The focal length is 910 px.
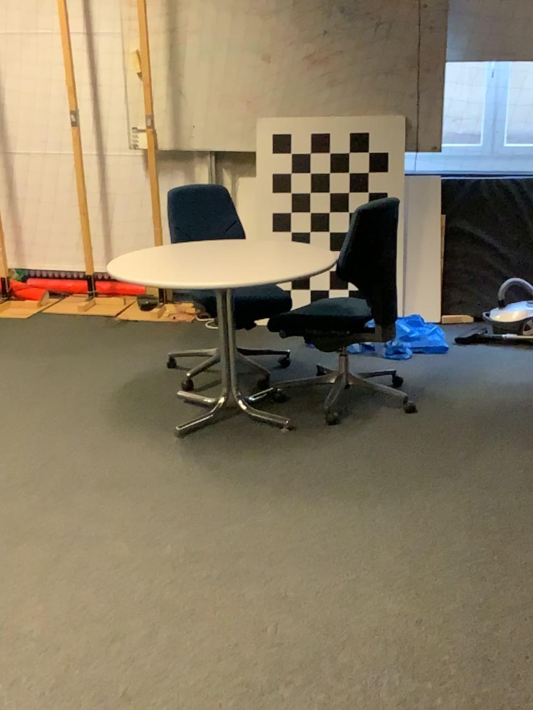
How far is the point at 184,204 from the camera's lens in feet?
15.7

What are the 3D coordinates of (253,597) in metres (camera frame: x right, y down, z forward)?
(-0.04, 0.73, 2.71)

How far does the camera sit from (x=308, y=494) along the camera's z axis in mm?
3362

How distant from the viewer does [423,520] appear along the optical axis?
10.3 feet

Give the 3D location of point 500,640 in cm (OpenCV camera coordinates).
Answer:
(65, 79, 246)

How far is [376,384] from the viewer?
14.9ft

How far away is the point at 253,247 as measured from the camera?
4.12 meters

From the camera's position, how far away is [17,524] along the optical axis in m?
3.20

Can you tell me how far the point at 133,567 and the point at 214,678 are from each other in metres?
0.64

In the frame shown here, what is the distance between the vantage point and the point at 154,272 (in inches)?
151

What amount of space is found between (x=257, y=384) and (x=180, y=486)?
1177mm

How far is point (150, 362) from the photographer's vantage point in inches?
194

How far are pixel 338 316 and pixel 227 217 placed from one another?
0.91 meters

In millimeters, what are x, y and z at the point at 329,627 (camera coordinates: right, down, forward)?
(180, 773, 2552)

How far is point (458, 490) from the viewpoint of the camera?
3368 mm
